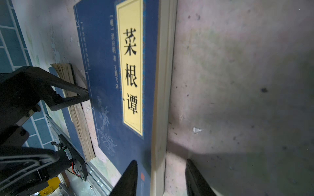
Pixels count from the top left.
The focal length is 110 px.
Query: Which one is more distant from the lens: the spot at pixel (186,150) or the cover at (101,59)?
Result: The cover at (101,59)
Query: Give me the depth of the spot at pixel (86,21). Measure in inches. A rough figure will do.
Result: About 5 inches
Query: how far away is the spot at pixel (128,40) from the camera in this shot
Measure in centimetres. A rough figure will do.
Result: About 9 centimetres
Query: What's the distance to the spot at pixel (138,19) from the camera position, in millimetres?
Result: About 77 millimetres
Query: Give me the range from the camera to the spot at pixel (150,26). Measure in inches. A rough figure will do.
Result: About 3 inches
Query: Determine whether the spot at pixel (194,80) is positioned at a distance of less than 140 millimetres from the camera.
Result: Yes
